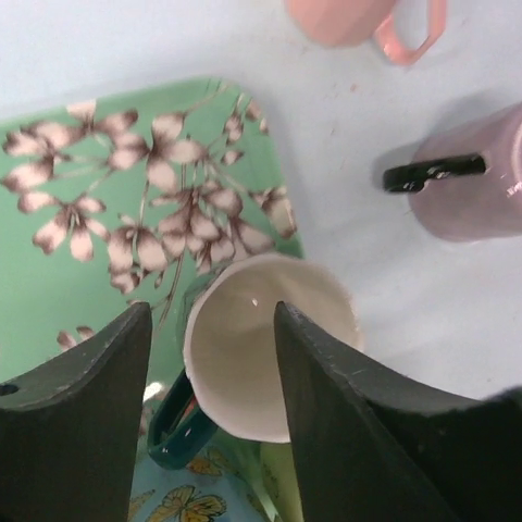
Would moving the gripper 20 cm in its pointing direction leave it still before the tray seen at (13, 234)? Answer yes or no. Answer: no
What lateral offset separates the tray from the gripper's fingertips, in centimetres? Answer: left: 13.1
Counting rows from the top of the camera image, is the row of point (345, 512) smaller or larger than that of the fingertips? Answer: larger
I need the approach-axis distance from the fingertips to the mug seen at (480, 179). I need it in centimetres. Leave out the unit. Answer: 12.5
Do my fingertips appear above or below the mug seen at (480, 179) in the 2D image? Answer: below
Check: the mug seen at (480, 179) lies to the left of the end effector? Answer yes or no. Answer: no
